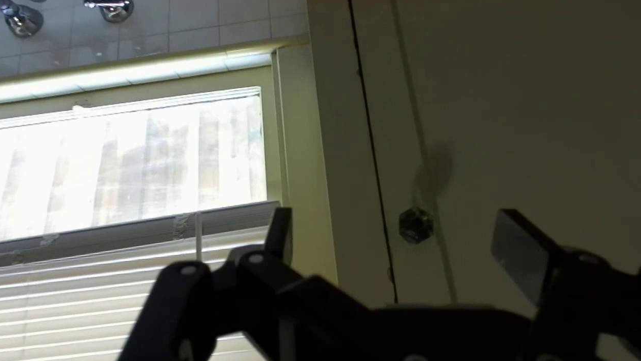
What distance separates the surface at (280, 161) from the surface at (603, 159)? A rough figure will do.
0.49 meters
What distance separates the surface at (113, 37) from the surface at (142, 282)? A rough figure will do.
0.51 meters
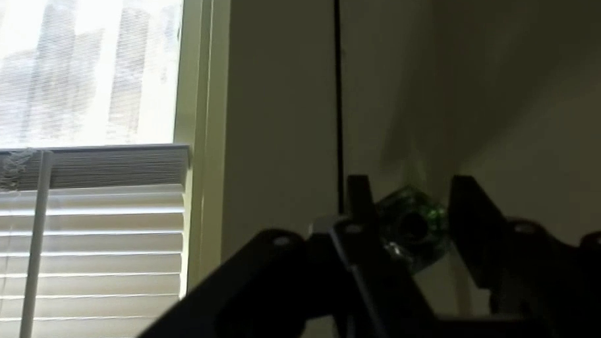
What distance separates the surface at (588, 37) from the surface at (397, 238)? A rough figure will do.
0.14 meters
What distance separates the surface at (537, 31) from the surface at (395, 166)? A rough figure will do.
0.09 meters
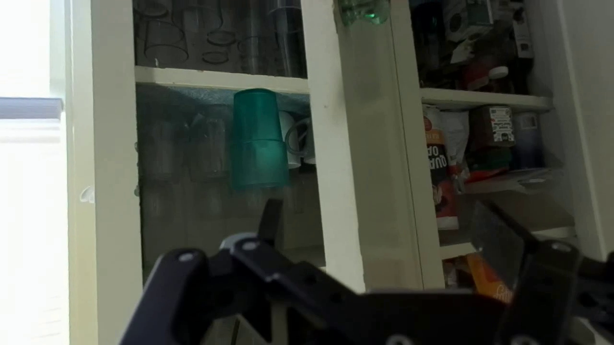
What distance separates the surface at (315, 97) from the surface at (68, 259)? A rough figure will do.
0.63 meters
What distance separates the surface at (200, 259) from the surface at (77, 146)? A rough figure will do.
0.68 meters
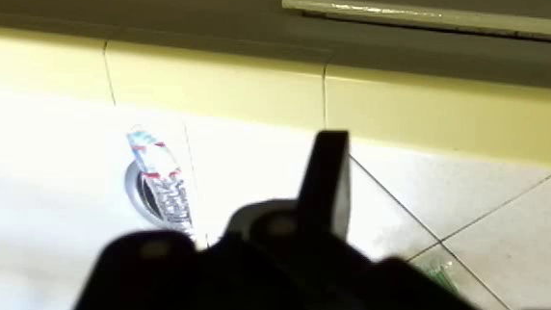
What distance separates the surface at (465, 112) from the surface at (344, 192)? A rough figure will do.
0.29 meters
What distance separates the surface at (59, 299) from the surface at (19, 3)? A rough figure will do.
0.54 meters
